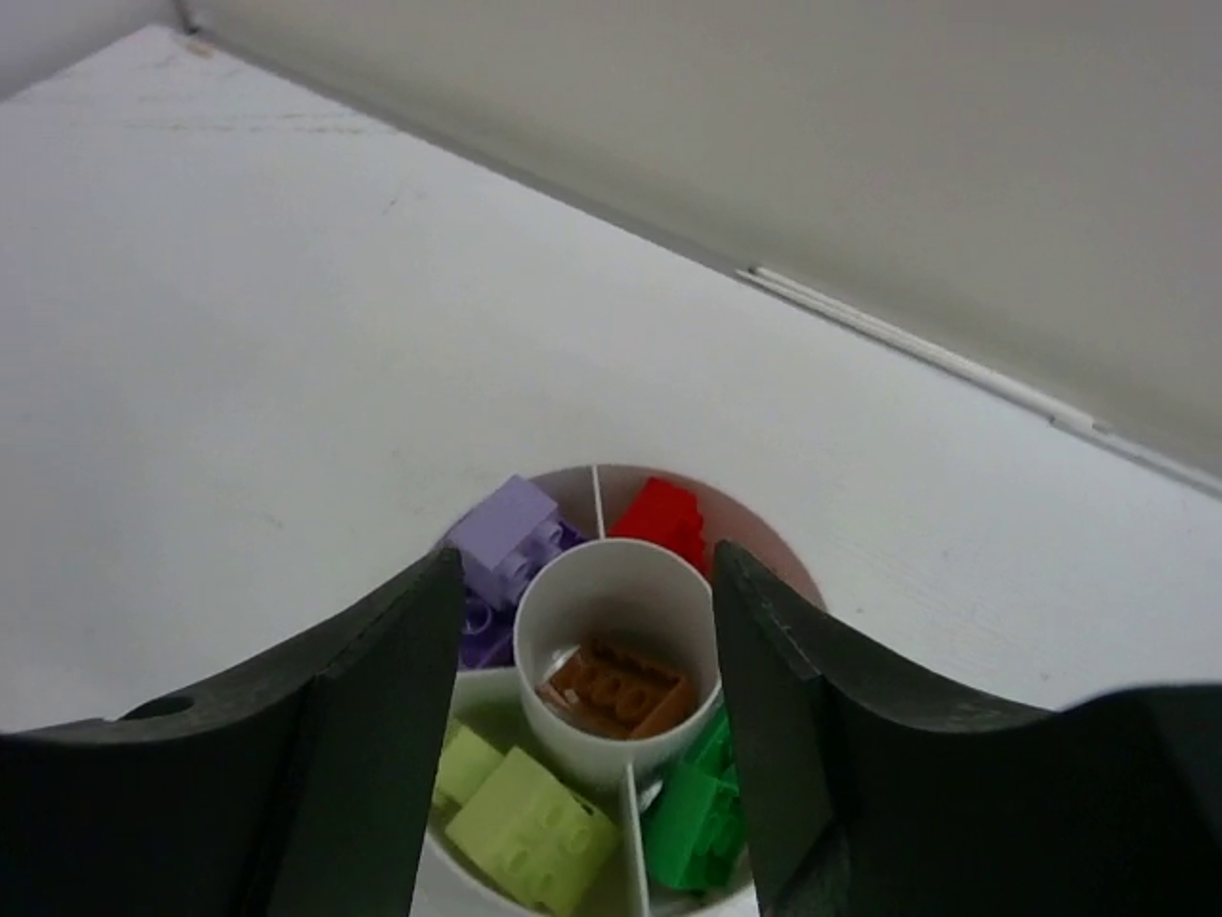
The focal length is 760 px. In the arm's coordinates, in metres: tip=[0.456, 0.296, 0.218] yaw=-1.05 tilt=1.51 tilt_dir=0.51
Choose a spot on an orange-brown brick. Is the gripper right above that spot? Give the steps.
Orange-brown brick: pixel (615, 690)
Spot straight below the gripper: (581, 710)
Gap right in the image ≈ 0.010 m
Gap up in the image ≈ 0.006 m
Image right, in the arm's axes = (cos(yaw), sin(yaw)) = (cos(-1.05), sin(-1.05)) = (0.498, -0.867)
Image up, in the arm's axes = (-sin(yaw), cos(yaw)) = (0.867, 0.498)
Move = gap right × image right + gap up × image up = 0.010 × (0.498, -0.867) + 0.006 × (0.867, 0.498) = (0.010, -0.006) m
New position = tip + move = (0.456, 0.296) + (0.010, -0.006) = (0.466, 0.290) m
Distance to move = √(0.010² + (-0.006)²) = 0.012 m
Lined up (within 0.02 m)? 0.012 < 0.02, so yes
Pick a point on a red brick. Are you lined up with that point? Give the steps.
Red brick: pixel (663, 518)
Spot straight below the gripper: (581, 710)
Gap right in the image ≈ 0.028 m
Gap up in the image ≈ 0.068 m
Image right, in the arm's axes = (cos(yaw), sin(yaw)) = (cos(-1.05), sin(-1.05)) = (0.498, -0.867)
Image up, in the arm's axes = (-sin(yaw), cos(yaw)) = (0.867, 0.498)
Move = gap right × image right + gap up × image up = 0.028 × (0.498, -0.867) + 0.068 × (0.867, 0.498) = (0.073, 0.010) m
New position = tip + move = (0.456, 0.296) + (0.073, 0.010) = (0.529, 0.306) m
Distance to move = √(0.073² + 0.010²) = 0.074 m
Lined up (within 0.02 m)? 0.074 ≥ 0.02, so no
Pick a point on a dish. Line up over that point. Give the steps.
Dish: pixel (776, 541)
Spot straight below the gripper: (581, 710)
Gap right in the image ≈ 0.068 m
Gap up in the image ≈ 0.062 m
Image right, in the arm's axes = (cos(yaw), sin(yaw)) = (cos(-1.05), sin(-1.05)) = (0.498, -0.867)
Image up, in the arm's axes = (-sin(yaw), cos(yaw)) = (0.867, 0.498)
Move = gap right × image right + gap up × image up = 0.068 × (0.498, -0.867) + 0.062 × (0.867, 0.498) = (0.088, -0.028) m
New position = tip + move = (0.456, 0.296) + (0.088, -0.028) = (0.544, 0.268) m
Distance to move = √(0.088² + (-0.028)²) = 0.092 m
Already lined up (within 0.02 m)? 0.092 ≥ 0.02, so no
